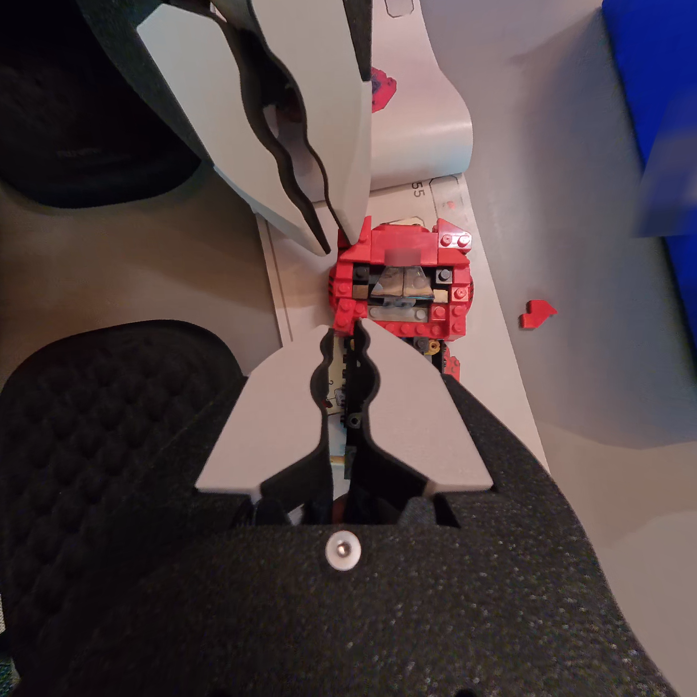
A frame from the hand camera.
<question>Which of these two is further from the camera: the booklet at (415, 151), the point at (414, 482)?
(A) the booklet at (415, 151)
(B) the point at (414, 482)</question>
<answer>A</answer>
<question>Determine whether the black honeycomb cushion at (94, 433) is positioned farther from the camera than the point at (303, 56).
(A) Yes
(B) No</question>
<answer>A</answer>
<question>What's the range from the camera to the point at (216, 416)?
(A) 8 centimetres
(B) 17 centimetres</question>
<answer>A</answer>
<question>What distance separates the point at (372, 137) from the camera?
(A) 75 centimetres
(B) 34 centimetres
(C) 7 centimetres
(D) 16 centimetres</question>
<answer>D</answer>
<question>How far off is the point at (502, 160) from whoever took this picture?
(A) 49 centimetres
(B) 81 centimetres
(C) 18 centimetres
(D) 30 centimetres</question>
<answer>C</answer>
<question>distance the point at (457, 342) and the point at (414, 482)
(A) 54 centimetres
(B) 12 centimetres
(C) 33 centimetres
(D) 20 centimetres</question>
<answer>B</answer>
